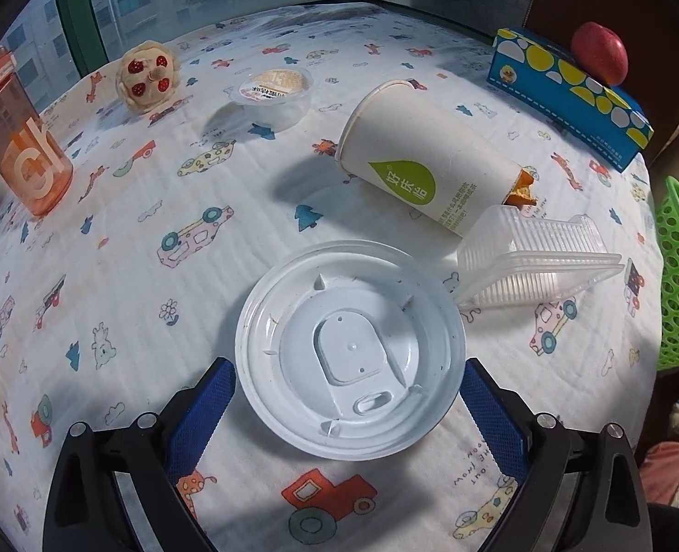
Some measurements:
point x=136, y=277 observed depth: 0.141 m
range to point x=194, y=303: 0.135 m
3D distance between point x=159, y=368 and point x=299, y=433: 0.080 m
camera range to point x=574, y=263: 0.086 m
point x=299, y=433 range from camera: 0.100 m
